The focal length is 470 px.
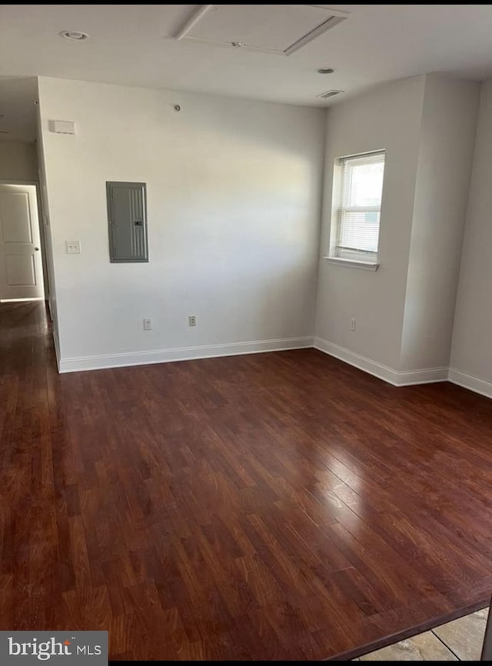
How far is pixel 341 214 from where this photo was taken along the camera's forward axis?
16.7 feet

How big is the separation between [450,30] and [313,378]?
2.85 m

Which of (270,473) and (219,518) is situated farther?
(270,473)

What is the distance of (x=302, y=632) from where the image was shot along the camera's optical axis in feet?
5.57

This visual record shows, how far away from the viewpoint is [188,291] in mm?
4883

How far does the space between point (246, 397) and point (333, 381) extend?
92 cm

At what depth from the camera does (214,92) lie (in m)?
4.43

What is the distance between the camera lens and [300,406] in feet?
12.6

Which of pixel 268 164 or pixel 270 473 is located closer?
pixel 270 473

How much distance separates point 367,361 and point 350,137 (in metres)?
2.22

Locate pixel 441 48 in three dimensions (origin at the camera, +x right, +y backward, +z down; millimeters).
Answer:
(1278, -3096, -1856)

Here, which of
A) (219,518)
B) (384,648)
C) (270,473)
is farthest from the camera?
(270,473)

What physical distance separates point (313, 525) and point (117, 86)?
393 centimetres

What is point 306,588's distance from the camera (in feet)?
6.26

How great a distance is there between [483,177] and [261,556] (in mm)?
3527

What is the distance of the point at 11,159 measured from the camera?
7375 mm

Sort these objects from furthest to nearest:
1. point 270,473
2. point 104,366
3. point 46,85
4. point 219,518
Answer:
point 104,366 > point 46,85 > point 270,473 > point 219,518

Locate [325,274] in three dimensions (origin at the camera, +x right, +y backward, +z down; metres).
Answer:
(0.89, -5.29, -0.66)

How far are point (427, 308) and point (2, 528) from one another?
3.61 m

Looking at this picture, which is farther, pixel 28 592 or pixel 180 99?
pixel 180 99

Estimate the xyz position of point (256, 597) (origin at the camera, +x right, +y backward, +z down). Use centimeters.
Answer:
(4, -185, 104)

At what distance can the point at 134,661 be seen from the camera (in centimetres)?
157

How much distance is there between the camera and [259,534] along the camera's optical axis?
2244 mm
